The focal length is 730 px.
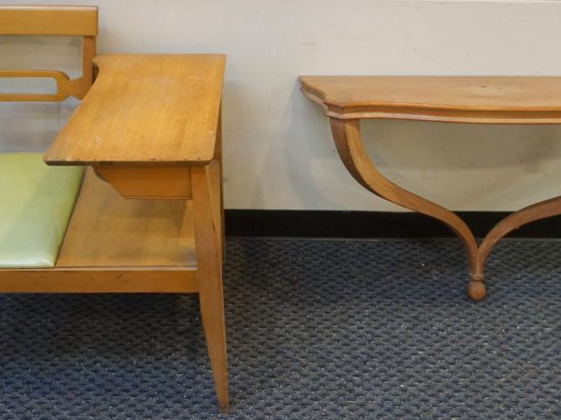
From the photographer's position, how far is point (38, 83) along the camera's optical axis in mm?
2120

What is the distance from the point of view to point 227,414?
171cm

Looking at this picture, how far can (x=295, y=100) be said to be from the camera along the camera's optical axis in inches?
84.3

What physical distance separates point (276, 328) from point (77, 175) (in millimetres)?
662

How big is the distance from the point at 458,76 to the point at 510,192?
463 millimetres

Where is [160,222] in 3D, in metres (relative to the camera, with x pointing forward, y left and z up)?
(1.68, 0.28, -0.03)

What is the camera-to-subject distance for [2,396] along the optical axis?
175cm

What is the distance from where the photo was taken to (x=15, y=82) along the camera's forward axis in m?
2.12

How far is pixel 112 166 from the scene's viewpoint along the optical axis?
134 cm

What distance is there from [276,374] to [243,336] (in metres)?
0.17

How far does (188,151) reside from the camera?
1.35 m

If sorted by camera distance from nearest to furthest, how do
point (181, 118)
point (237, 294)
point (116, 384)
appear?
point (181, 118) < point (116, 384) < point (237, 294)

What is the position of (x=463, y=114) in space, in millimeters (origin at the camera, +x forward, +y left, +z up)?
(1815, -454, 237)

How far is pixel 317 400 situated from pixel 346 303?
1.34 ft

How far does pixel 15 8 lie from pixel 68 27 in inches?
5.7

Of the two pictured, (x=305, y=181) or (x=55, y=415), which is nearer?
(x=55, y=415)

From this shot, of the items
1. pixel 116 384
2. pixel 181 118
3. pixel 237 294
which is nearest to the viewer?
pixel 181 118

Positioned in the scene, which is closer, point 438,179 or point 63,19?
point 63,19

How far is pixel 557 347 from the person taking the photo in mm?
1946

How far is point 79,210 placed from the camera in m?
1.73

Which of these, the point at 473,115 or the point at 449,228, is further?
the point at 449,228

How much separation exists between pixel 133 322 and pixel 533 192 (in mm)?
1303

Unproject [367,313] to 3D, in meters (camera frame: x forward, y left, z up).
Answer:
(2.06, -0.25, -0.29)
